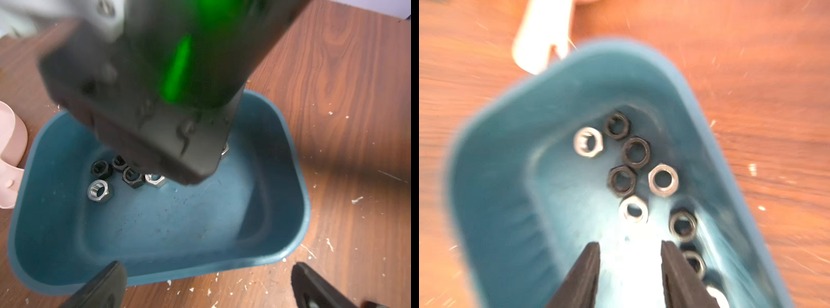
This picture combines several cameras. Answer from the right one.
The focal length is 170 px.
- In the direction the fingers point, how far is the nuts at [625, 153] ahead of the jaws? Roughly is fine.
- Ignoring sideways offset, the nuts at [625, 153] is ahead of the fingertips along the tool axis by 0.07 m.
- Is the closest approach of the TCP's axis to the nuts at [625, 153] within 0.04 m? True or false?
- true
